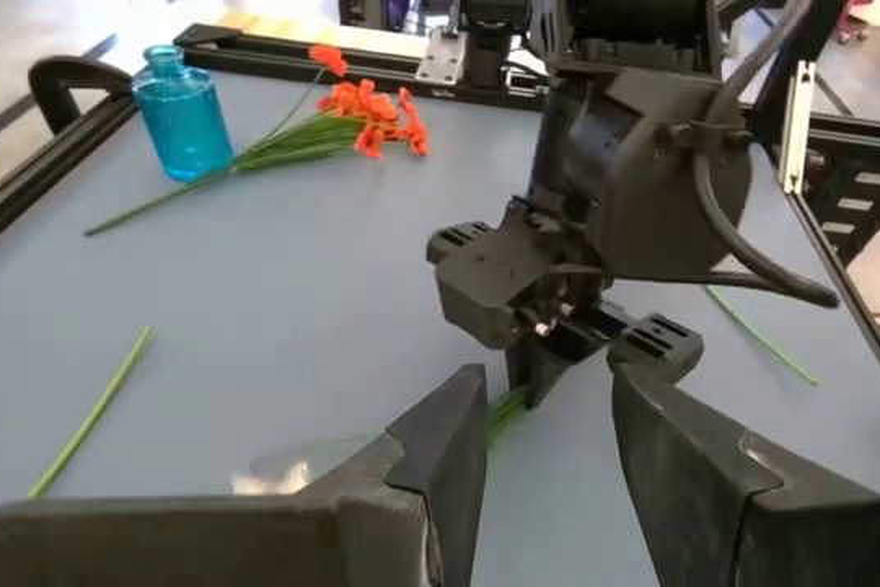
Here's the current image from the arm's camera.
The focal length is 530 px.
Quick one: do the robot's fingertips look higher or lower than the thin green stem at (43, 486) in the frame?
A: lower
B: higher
B
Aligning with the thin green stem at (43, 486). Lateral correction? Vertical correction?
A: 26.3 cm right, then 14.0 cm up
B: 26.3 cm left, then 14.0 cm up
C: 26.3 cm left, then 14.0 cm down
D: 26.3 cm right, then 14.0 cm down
C
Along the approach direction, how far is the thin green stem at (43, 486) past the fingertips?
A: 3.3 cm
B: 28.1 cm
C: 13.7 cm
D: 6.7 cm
C
